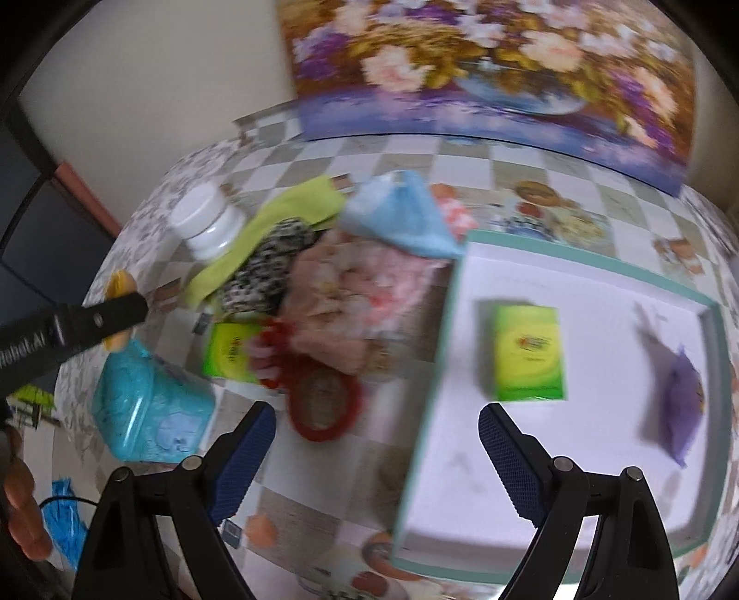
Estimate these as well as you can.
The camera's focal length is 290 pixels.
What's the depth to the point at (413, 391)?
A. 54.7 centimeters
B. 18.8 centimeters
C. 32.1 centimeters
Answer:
B
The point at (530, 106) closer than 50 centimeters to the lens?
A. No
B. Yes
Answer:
B
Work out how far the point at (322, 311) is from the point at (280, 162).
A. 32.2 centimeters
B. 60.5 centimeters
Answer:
A
